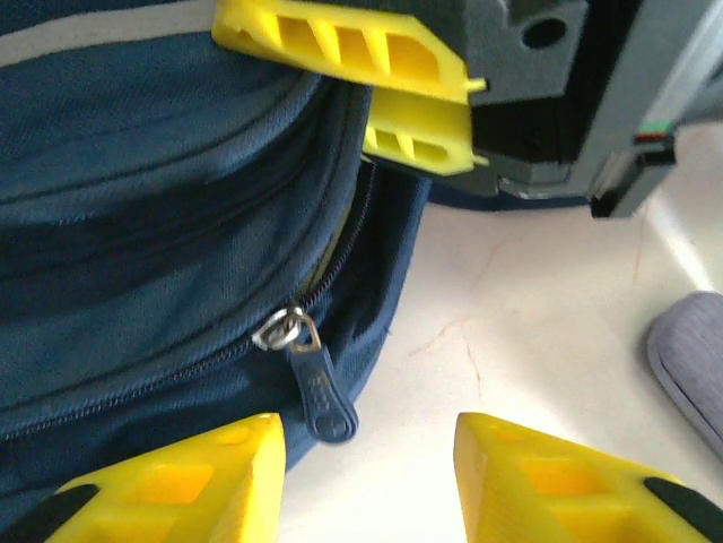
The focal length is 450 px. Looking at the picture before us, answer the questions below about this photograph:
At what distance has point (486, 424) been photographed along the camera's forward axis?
0.083 metres

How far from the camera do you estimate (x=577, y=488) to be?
0.071 m

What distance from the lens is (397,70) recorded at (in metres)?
0.081

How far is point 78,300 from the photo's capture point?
108 mm

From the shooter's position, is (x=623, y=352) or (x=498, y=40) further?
(x=623, y=352)

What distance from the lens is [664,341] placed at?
26.6 cm

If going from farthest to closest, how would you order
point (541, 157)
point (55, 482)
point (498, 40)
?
point (55, 482)
point (541, 157)
point (498, 40)

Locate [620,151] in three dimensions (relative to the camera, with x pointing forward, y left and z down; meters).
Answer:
(0.084, -0.049, -0.023)

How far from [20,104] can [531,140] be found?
0.113m

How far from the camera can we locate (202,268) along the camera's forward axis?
0.105m

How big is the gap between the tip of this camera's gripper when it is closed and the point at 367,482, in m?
0.162

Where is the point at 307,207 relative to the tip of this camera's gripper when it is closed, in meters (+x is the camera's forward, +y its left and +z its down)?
(0.008, 0.014, -0.049)

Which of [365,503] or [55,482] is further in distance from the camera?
[365,503]

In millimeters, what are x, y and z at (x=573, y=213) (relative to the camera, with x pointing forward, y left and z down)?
(284, -136, -37)

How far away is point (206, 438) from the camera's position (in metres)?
0.079

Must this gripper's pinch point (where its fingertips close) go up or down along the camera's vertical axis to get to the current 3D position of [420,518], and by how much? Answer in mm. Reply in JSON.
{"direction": "down", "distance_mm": 100}

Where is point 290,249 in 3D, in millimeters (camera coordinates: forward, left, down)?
(101, 16, -5)

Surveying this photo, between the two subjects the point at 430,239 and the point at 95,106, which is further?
the point at 430,239

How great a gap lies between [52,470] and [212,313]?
81 millimetres

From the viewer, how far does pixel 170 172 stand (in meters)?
0.094

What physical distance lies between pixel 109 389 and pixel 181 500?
4.1 cm

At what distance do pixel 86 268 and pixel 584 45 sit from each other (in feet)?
0.387

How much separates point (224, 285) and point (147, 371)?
0.026 m

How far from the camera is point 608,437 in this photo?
27.3 cm

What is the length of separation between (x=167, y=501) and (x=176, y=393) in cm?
5.8

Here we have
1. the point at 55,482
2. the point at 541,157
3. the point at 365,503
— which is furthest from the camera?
the point at 365,503

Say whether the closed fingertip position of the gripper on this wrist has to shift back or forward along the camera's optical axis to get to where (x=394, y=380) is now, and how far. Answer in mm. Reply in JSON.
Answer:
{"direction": "forward", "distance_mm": 152}
